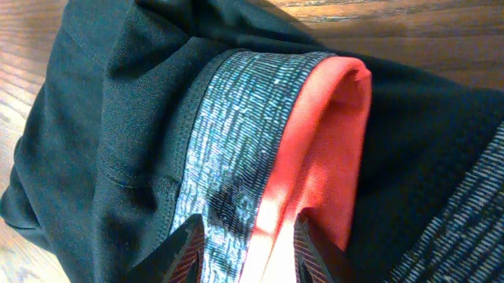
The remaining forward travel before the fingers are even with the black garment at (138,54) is 51 mm.
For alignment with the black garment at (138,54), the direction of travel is left.
